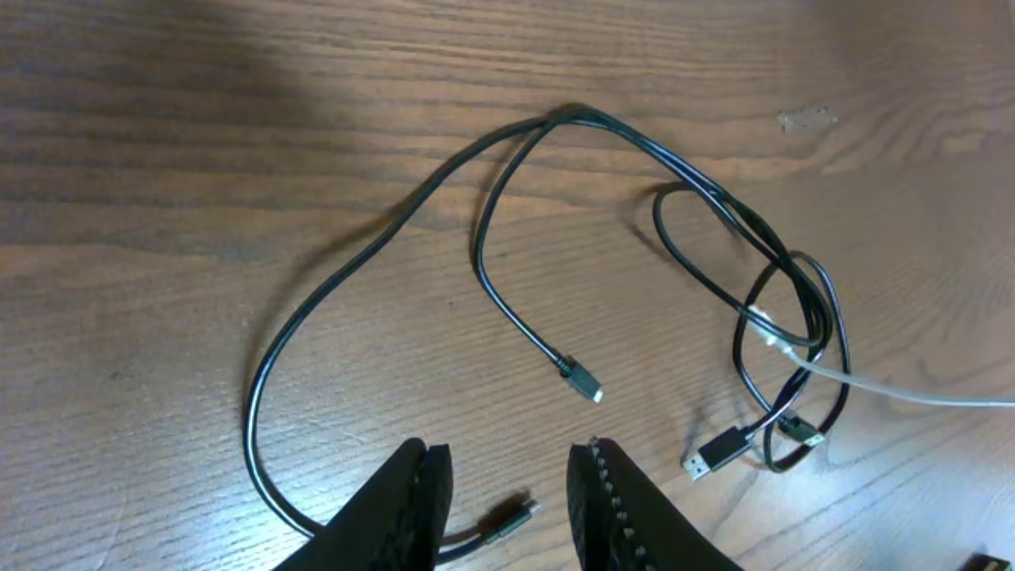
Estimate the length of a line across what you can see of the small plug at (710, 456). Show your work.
True span ≈ 4.0 cm
Edge pixels: (689, 471), (744, 434)
Span in pixels = √((744 − 689)² + (471 − 434)²) = 66 px
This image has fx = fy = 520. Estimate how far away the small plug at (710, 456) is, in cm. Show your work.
Depth = focal length × true span / span in pixels = 520 × 4.0 / 66 = 31.5 cm
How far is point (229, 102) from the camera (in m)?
0.208
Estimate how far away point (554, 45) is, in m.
0.291
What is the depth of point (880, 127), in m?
0.464
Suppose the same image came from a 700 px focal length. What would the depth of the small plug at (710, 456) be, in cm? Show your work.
Depth = focal length × true span / span in pixels = 700 × 4.0 / 66 = 42.4 cm
